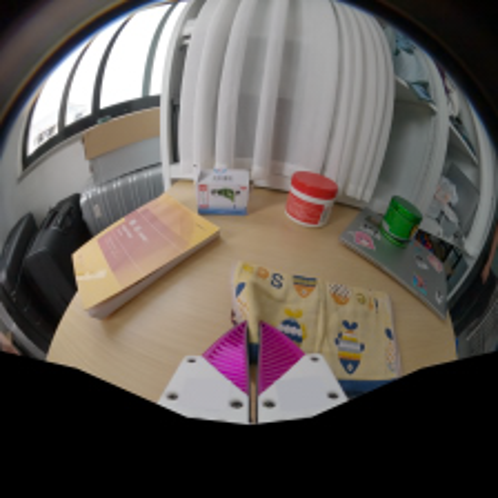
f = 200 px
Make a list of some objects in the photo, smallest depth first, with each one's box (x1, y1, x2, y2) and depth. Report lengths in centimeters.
1. beige patterned cloth: [231, 262, 402, 394], 19.9 cm
2. thick yellow book: [73, 193, 220, 318], 24.7 cm
3. green can: [380, 196, 422, 247], 31.2 cm
4. red and white jar: [285, 171, 338, 227], 33.4 cm
5. small white box: [196, 169, 249, 216], 35.3 cm
6. cardboard box: [82, 107, 160, 160], 42.8 cm
7. silver suitcase: [80, 165, 165, 236], 55.0 cm

